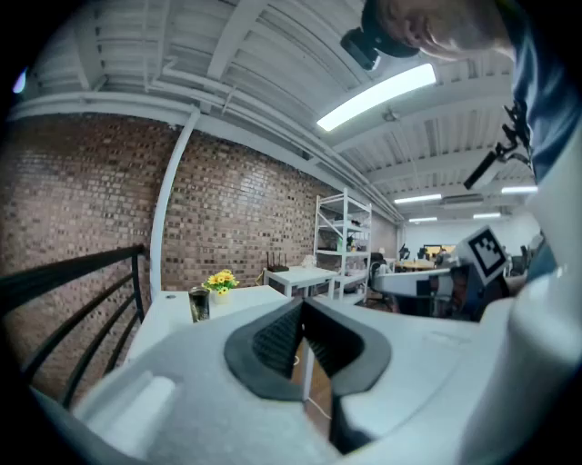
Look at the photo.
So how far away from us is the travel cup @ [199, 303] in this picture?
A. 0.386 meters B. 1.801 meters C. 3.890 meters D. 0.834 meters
A
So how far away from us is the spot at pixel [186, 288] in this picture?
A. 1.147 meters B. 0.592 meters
A
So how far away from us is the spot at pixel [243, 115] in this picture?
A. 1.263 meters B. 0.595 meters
A
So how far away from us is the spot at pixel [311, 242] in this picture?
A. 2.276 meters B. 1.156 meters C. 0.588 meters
A
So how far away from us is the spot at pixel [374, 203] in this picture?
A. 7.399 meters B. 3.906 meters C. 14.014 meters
B
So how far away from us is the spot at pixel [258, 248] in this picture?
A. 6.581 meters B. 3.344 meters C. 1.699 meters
C
